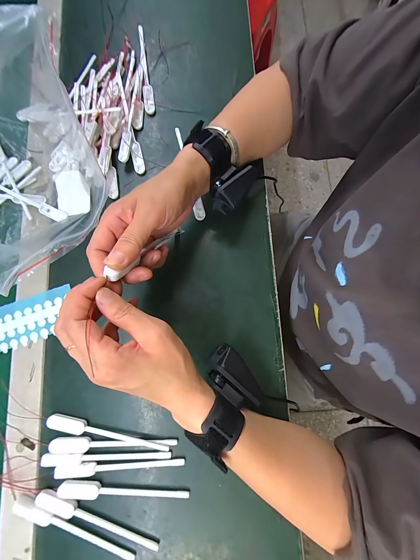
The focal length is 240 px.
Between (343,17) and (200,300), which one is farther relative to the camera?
(343,17)

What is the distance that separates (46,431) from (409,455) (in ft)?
1.210

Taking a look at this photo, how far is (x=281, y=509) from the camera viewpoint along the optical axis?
0.227 meters

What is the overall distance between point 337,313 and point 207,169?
0.211 meters

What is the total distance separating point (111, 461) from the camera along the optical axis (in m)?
0.282

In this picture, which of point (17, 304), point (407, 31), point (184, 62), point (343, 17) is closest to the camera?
point (407, 31)

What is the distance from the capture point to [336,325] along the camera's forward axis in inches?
10.66

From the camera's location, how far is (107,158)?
32.9 cm

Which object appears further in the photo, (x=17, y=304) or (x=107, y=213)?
(x=17, y=304)

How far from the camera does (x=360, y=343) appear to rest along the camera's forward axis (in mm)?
241

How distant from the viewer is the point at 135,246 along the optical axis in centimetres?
21.5

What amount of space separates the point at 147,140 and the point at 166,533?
1.638 feet

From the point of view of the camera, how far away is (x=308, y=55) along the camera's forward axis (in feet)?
0.877

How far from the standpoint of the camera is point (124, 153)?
1.081 ft

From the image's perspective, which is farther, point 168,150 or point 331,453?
point 168,150

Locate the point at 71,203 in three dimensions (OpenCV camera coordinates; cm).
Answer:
(-18.0, -9.9, 31.5)

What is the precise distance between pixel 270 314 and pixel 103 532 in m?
0.313

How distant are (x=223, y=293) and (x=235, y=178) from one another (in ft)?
0.467

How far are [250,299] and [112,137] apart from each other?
0.973 ft

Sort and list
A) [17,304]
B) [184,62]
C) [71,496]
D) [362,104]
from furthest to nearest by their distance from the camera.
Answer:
[184,62]
[17,304]
[71,496]
[362,104]

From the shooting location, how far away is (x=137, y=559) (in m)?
0.267

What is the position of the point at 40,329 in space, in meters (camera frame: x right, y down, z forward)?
(-0.217, 0.063, 0.309)

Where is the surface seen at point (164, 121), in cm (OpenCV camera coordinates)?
(-6.8, -23.4, 35.8)
